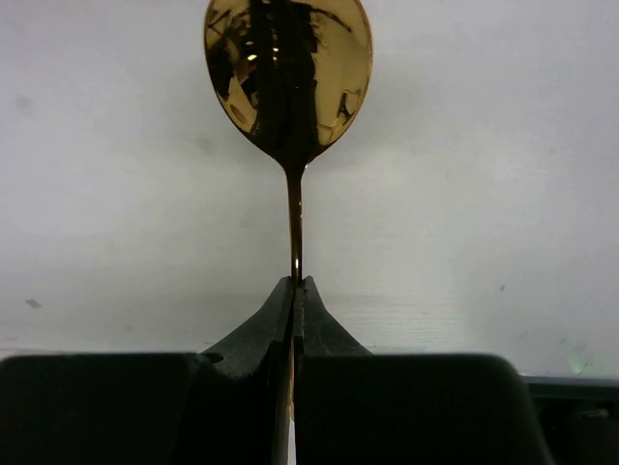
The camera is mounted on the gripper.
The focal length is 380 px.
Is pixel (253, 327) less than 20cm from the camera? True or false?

True

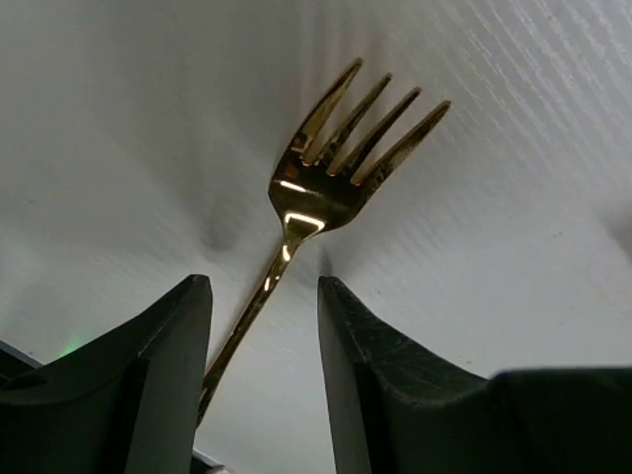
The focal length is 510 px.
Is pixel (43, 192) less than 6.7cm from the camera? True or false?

False

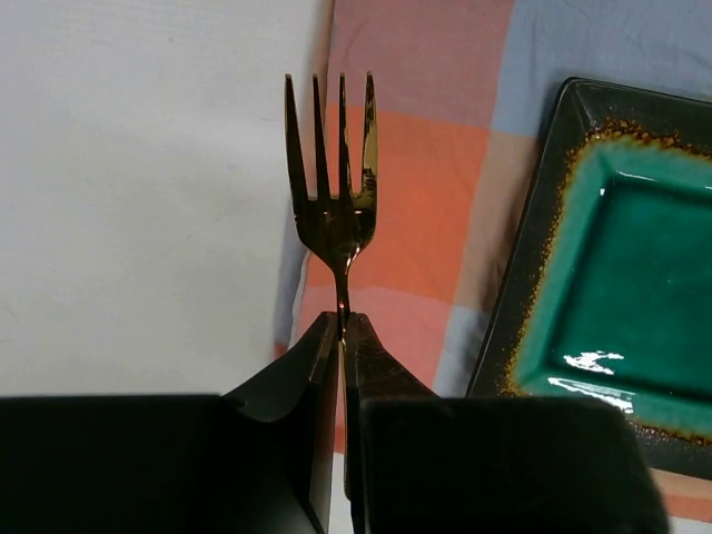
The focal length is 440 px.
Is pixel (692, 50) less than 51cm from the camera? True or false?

True

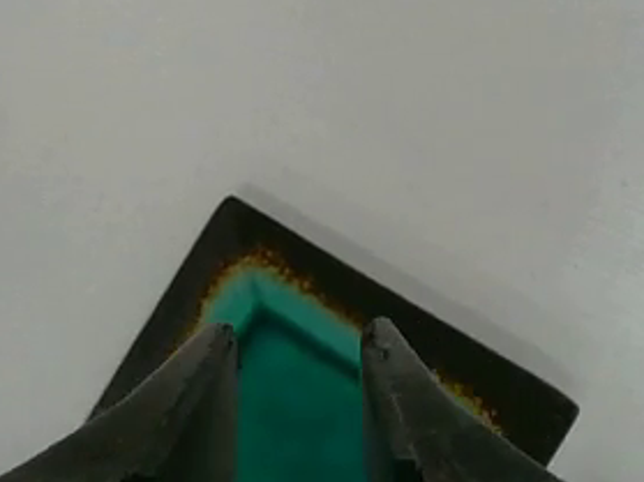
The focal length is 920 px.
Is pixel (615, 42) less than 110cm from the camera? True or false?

True

